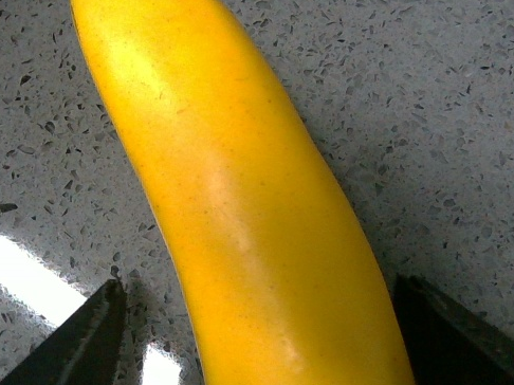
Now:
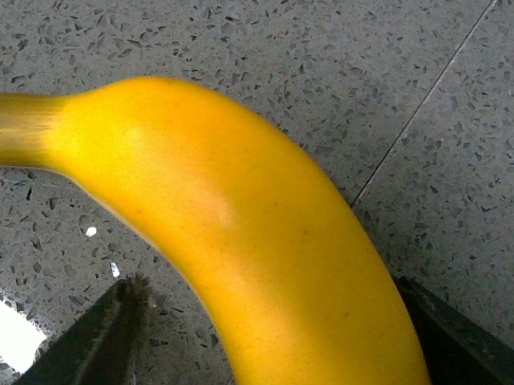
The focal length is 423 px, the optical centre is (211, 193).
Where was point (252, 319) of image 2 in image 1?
moved
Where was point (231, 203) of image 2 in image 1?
moved
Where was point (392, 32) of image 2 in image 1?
out of view
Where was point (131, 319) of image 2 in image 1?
on the gripper
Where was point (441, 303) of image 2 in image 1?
on the gripper
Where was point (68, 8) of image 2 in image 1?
out of view
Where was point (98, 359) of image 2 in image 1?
on the gripper
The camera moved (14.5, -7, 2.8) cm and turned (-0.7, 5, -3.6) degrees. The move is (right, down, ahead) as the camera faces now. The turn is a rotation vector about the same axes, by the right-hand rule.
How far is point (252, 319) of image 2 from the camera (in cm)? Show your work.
Match in image 1: it moved, so can't triangulate
Depth by eye: about 7.3 cm
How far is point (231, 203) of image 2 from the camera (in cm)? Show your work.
Match in image 1: it moved, so can't triangulate
Depth by eye: about 7.8 cm
